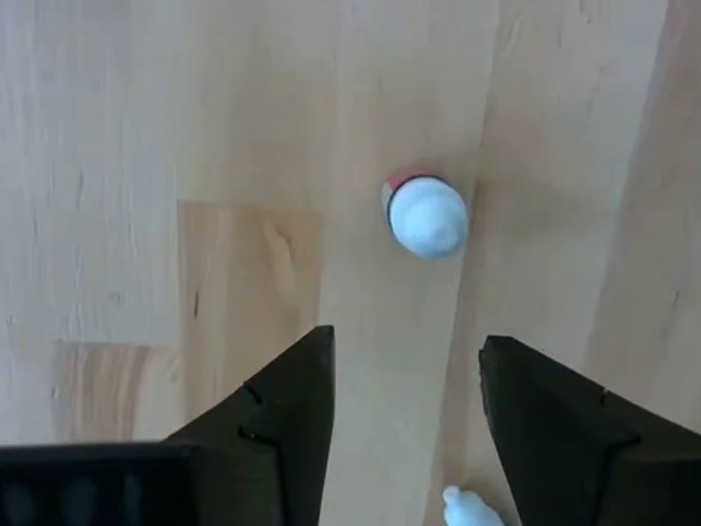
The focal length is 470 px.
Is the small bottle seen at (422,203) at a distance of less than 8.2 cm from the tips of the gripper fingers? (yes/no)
yes
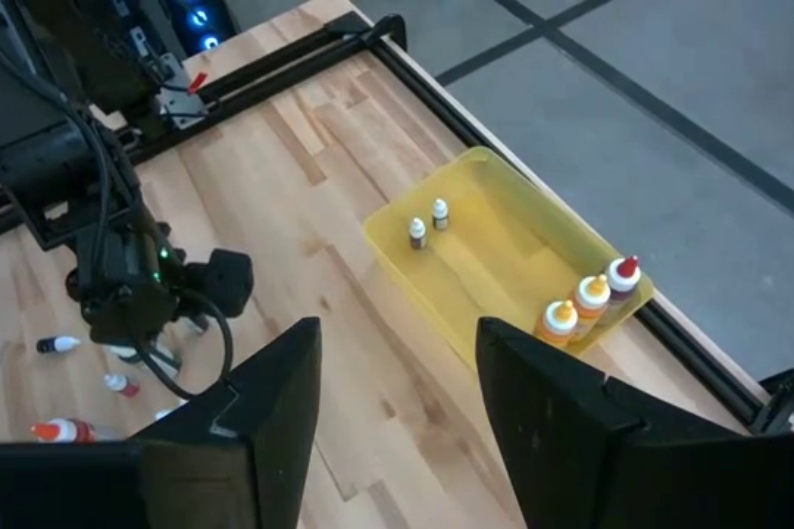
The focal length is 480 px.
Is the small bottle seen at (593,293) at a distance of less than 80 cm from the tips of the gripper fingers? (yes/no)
yes
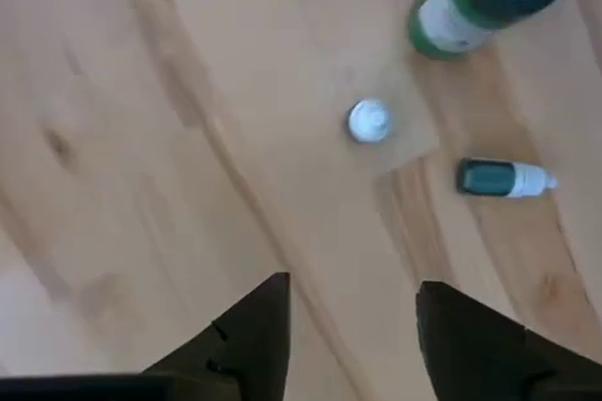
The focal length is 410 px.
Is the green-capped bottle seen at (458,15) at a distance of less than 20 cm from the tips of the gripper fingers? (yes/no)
yes
